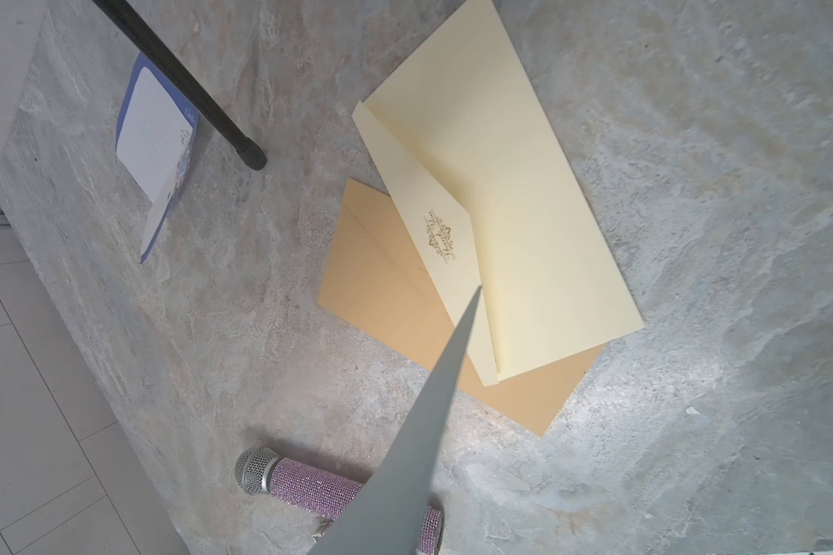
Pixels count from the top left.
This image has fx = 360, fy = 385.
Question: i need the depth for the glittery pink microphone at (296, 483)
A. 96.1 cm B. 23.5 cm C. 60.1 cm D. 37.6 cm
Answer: D. 37.6 cm

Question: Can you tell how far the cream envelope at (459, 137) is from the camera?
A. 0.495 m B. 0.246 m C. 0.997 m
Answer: B. 0.246 m

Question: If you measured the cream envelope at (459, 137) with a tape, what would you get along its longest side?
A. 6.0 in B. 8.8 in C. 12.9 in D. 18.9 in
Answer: B. 8.8 in

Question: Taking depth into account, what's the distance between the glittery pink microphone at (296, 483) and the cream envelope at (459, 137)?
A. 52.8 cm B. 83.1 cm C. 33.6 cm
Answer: C. 33.6 cm

